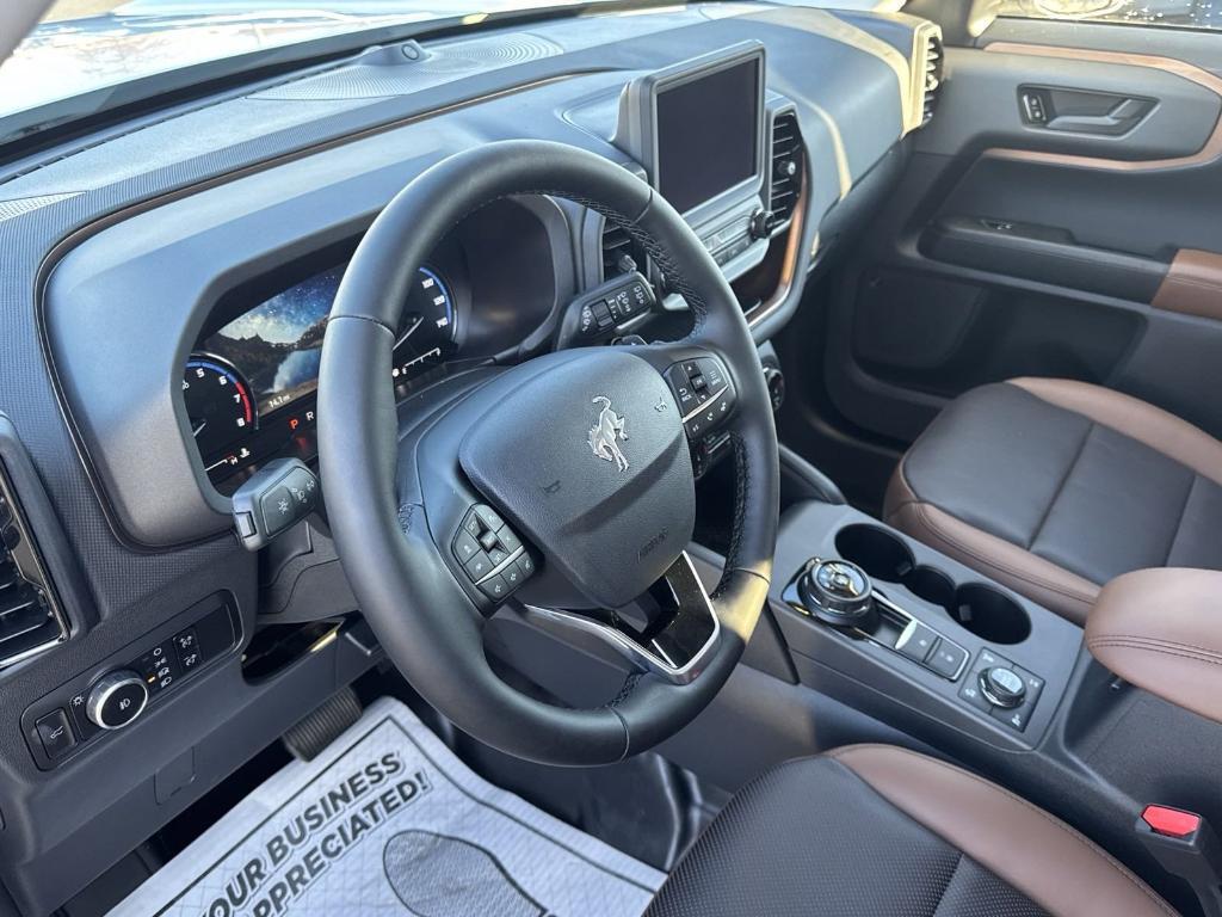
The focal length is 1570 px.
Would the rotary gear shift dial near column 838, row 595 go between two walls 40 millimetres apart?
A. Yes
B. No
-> B
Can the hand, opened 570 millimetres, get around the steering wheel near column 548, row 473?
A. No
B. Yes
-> B
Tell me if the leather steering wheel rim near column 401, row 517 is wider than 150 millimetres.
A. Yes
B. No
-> A
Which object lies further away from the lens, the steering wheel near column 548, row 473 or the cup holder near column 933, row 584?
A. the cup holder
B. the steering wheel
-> A
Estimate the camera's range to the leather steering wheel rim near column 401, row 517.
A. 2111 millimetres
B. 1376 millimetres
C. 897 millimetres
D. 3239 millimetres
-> C
